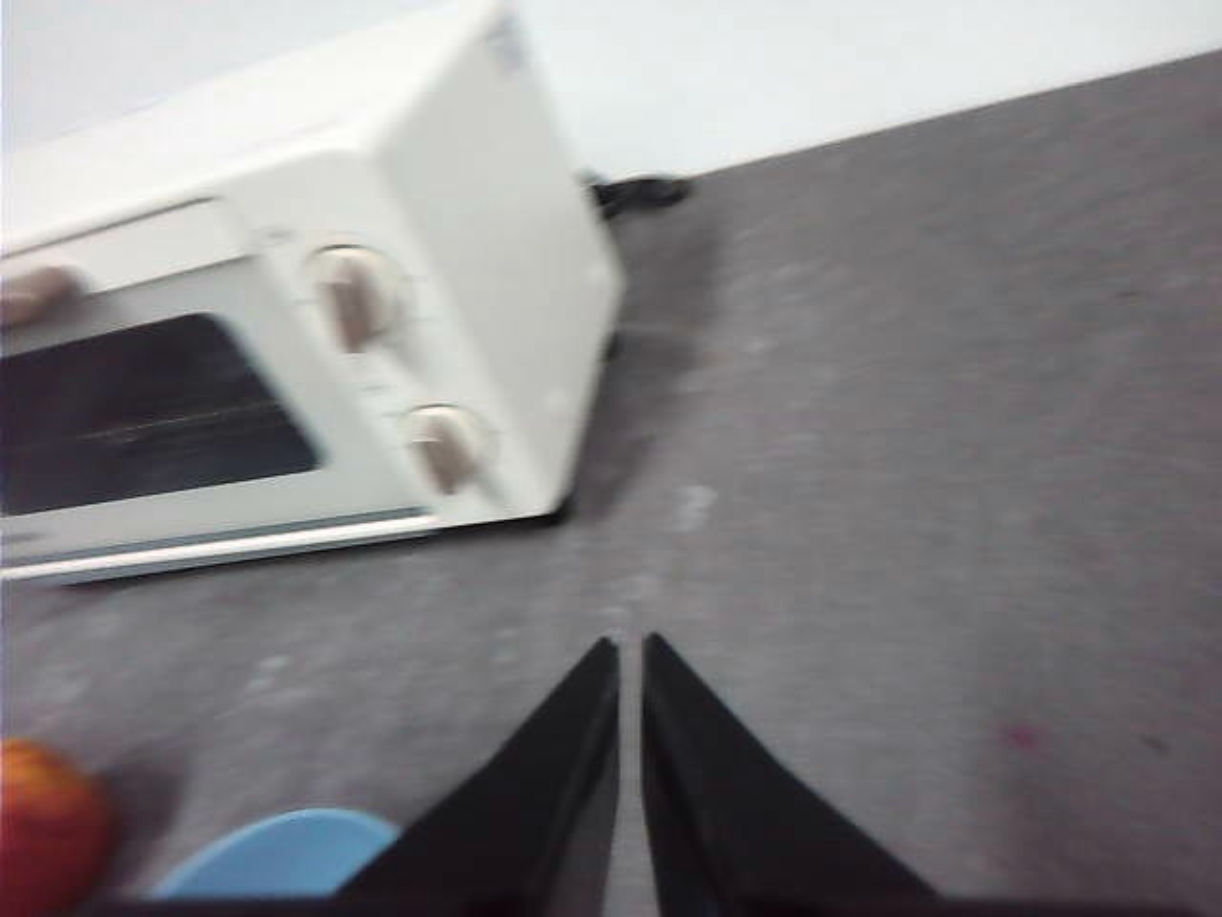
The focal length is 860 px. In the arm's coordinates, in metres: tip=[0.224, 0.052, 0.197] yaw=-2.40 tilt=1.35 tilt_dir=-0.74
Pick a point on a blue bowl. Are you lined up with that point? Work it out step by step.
Blue bowl: at (308, 851)
Where the gripper would land if lowered straight down: below the image
Offset right in the image ≈ -0.154 m
Offset up in the image ≈ 0.070 m
Image right, in the arm's axes = (cos(yaw), sin(yaw)) = (cos(-2.40), sin(-2.40)) = (-0.737, -0.675)
Image up, in the arm's axes = (-sin(yaw), cos(yaw)) = (0.675, -0.737)
Move = offset right × image right + offset up × image up = -0.154 × (-0.737, -0.675) + 0.070 × (0.675, -0.737) = (0.161, 0.052) m
New position = tip + move = (0.224, 0.052) + (0.161, 0.052) = (0.385, 0.104) m
Distance to move = √(0.161² + 0.052²) = 0.169 m
Lined up (within 0.02 m)? 0.169 ≥ 0.02, so no
